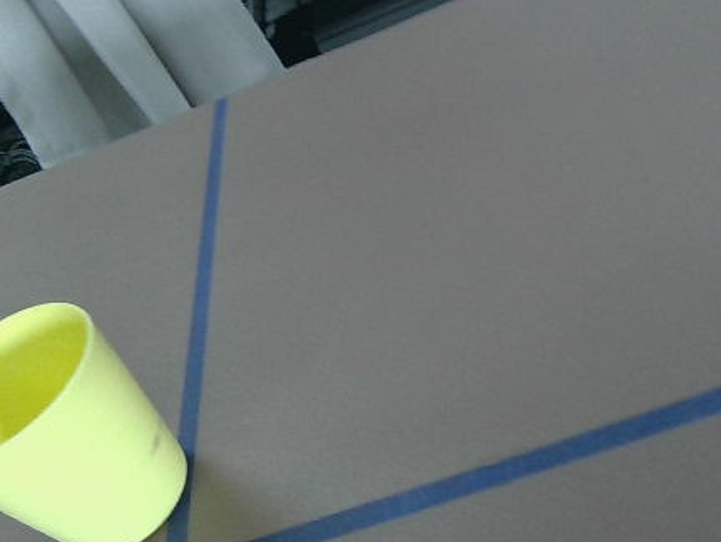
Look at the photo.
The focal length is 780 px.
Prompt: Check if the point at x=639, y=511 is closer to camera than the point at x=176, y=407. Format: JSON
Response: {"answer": true}

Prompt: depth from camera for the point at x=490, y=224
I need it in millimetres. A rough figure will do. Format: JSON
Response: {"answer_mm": 355}

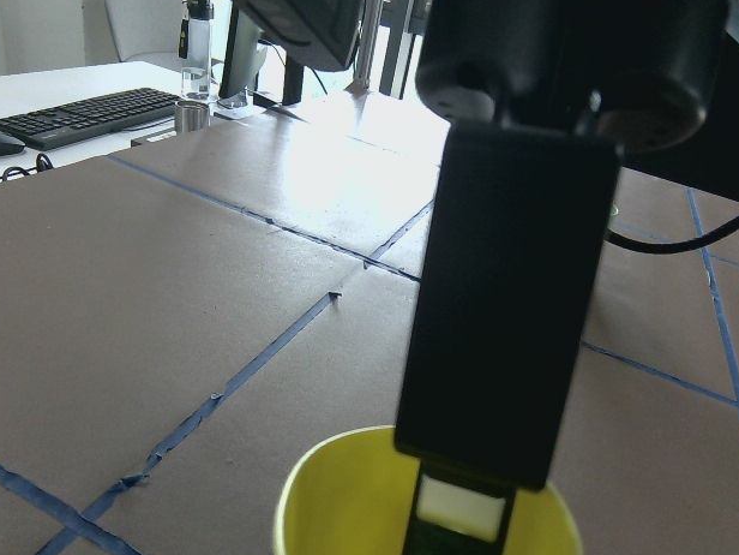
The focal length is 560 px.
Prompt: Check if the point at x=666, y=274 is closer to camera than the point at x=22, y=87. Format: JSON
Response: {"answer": true}

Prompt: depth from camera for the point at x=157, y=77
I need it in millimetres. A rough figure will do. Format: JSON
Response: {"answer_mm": 1490}

